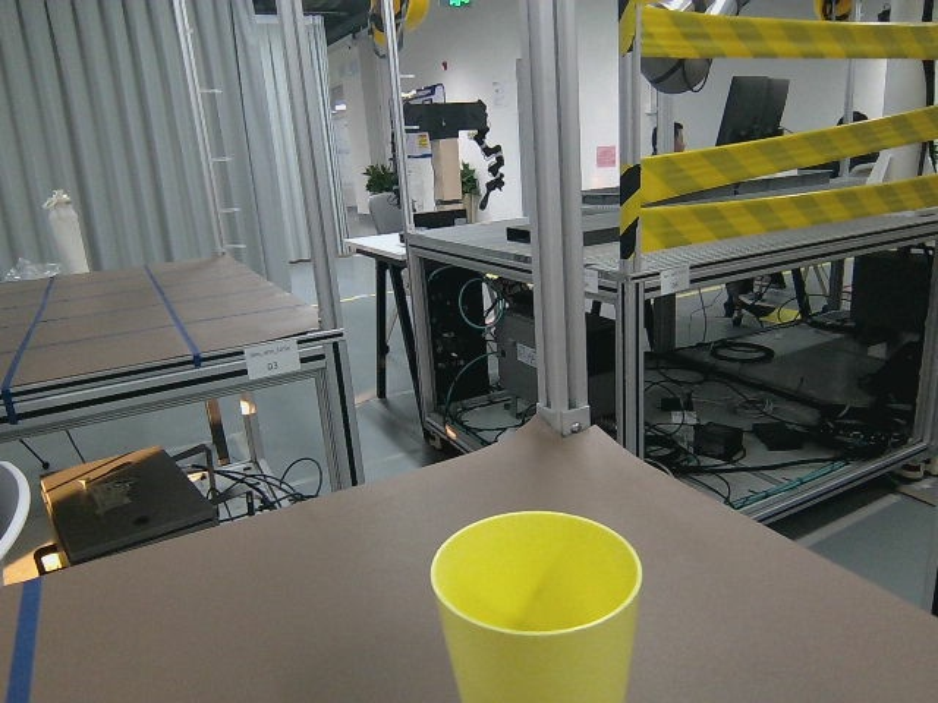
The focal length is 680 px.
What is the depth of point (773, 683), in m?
0.316
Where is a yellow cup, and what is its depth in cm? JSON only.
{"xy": [535, 589], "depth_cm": 29.5}
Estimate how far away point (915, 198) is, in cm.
172.7
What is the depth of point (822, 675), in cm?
31.7
